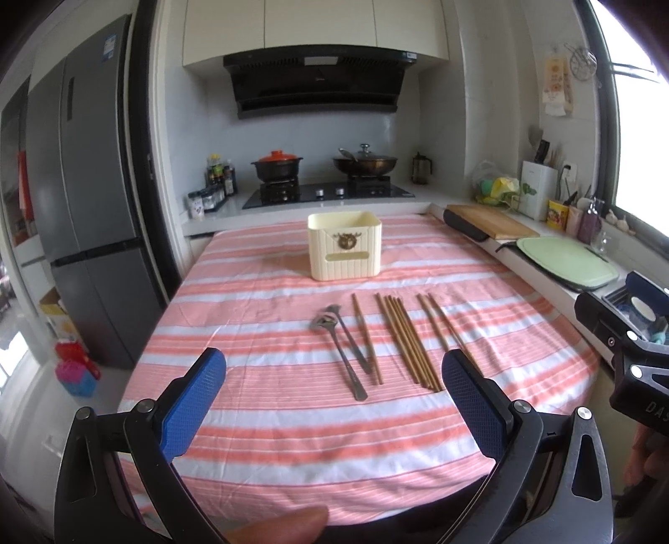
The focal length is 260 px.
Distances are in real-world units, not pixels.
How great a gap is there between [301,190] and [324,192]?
0.16 meters

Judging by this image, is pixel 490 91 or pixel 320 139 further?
pixel 320 139

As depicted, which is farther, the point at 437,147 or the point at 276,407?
the point at 437,147

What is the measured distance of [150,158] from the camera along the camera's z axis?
685mm

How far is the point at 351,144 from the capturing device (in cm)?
137.4

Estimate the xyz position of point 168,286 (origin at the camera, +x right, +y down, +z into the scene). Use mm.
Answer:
(-701, 39, 945)

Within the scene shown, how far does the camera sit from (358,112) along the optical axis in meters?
1.28

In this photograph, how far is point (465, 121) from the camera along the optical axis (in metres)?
0.92

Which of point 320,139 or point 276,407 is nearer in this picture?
point 276,407

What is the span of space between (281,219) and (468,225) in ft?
2.20

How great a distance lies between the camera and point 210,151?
1.25 meters

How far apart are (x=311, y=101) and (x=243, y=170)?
1.830 feet

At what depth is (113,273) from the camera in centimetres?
87.3

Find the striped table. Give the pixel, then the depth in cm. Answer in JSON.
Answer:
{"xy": [272, 419], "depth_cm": 29.0}

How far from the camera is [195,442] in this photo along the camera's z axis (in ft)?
0.80

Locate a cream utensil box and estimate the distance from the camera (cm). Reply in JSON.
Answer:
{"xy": [345, 245], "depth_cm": 55.2}

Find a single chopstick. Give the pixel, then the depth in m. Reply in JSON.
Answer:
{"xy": [367, 339], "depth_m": 0.416}

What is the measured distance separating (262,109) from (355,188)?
0.67m

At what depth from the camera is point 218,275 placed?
2.046 ft

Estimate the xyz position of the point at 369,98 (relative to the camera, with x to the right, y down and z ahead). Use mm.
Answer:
(206, -977, 1161)
